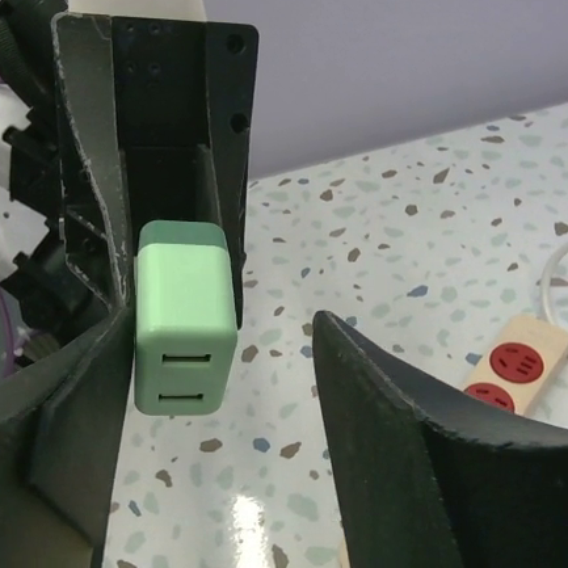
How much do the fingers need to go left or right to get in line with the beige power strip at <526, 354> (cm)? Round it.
I'd say 23 cm right.
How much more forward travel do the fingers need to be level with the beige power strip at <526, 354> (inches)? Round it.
About 5 in.
